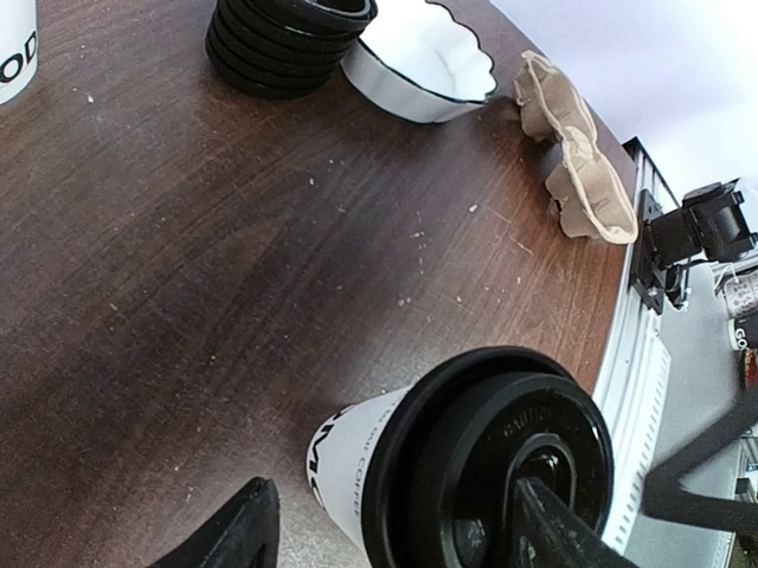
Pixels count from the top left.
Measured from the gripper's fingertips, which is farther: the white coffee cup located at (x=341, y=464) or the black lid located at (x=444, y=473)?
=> the white coffee cup
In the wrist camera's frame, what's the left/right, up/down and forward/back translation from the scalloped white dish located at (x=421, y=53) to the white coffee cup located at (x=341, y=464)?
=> left by 4.5 cm, down by 27.3 cm, back by 17.6 cm
